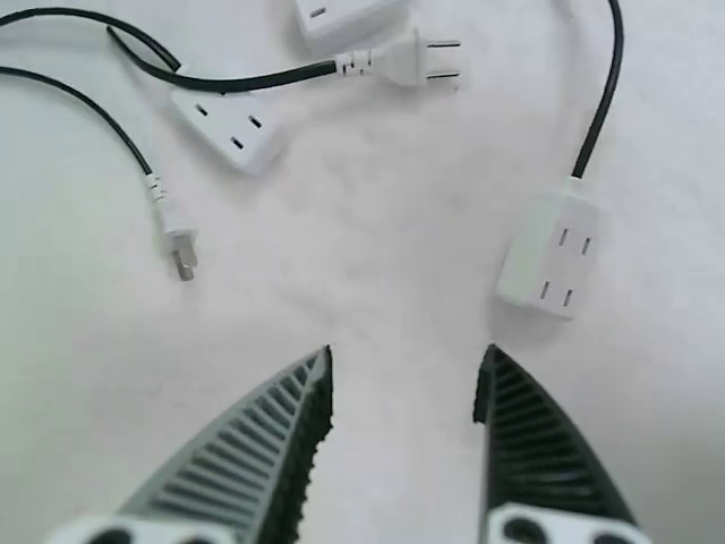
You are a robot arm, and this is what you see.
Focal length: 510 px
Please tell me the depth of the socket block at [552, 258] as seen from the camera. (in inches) 8.8
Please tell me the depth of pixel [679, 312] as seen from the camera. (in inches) 8.5
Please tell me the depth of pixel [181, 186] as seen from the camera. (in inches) 9.6
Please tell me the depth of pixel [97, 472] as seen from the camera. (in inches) 9.8
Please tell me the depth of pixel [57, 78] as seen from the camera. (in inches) 9.9
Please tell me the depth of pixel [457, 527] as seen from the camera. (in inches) 8.9
